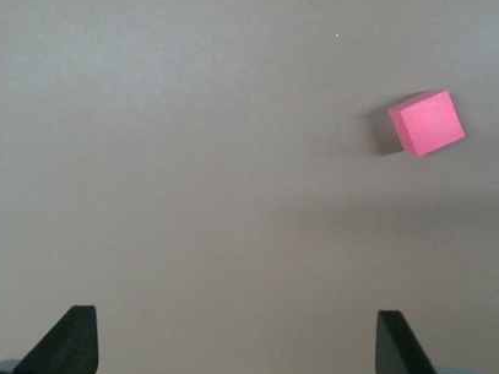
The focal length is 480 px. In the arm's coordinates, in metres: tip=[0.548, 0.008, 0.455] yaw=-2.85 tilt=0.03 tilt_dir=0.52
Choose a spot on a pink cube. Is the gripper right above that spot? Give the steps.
Pink cube: at (426, 122)
Spot straight below the gripper: (269, 171)
Offset right in the picture: about 0.183 m
Offset up in the picture: about 0.064 m
Picture right, in the arm's axes = (cos(yaw), sin(yaw)) = (cos(-2.85), sin(-2.85)) = (-0.958, -0.287)
Picture up, in the arm's axes = (-sin(yaw), cos(yaw)) = (0.287, -0.958)
Move = offset right * picture right + offset up * picture up = 0.183 * (-0.958, -0.287) + 0.064 * (0.287, -0.958) = (-0.157, -0.114) m
Goal = tip + move = (0.548, 0.008) + (-0.157, -0.114) = (0.391, -0.106) m
Distance to move = sqrt((-0.157)^2 + (-0.114)^2) = 0.194 m
Lined up (within 0.02 m)? 0.194 >= 0.02, so no
